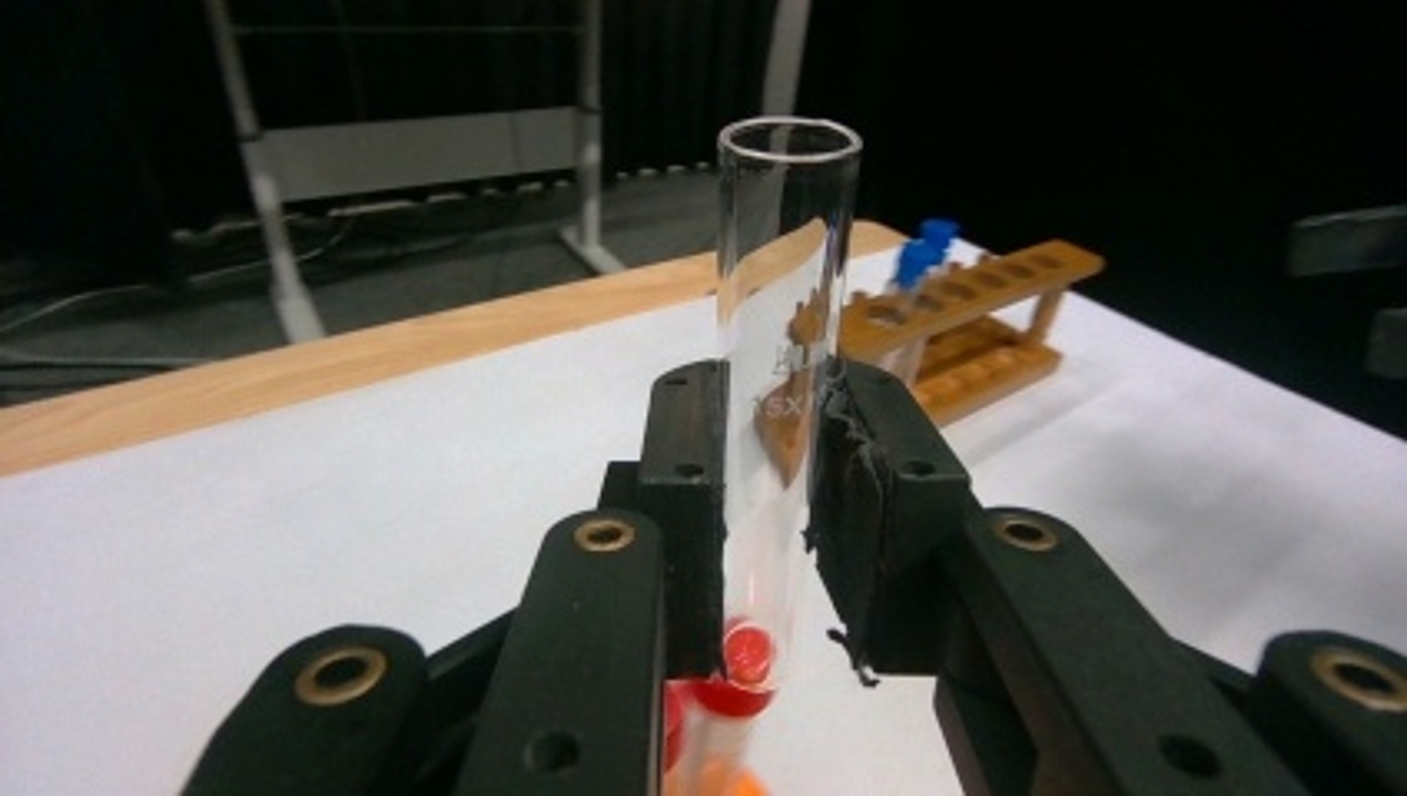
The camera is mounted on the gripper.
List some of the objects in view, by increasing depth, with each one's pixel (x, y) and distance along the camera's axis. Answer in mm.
1. red cap: [748, 651]; 118 mm
2. wooden test tube rack: [970, 359]; 477 mm
3. metal frame stand: [280, 167]; 1502 mm

